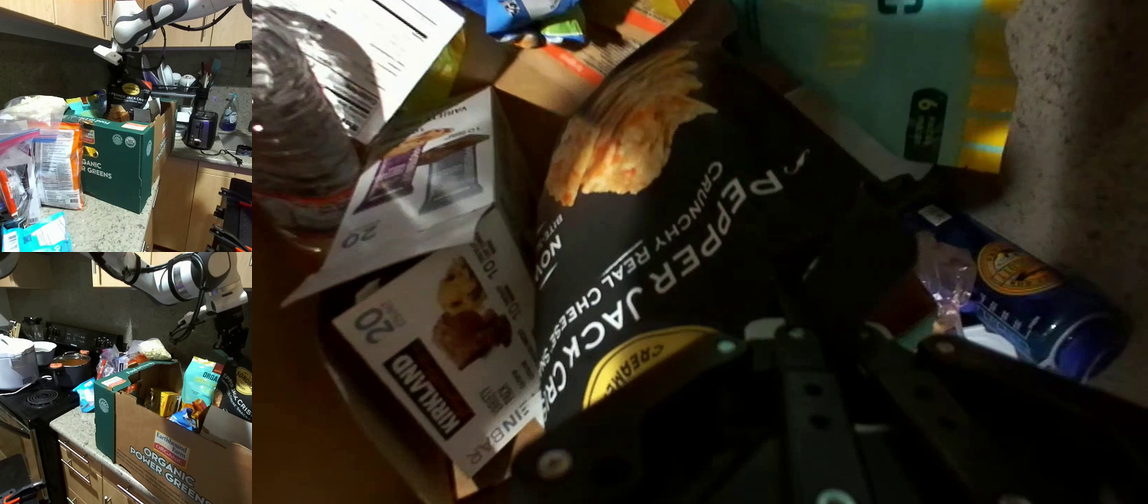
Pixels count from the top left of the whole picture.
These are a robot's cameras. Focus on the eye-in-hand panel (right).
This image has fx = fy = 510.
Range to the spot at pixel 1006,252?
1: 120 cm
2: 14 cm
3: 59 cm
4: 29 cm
3
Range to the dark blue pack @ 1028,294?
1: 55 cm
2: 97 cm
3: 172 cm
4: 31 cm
1
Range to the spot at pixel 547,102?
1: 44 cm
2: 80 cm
1
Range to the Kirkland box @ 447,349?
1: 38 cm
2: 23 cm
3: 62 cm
2
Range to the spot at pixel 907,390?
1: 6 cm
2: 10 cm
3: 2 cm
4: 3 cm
2
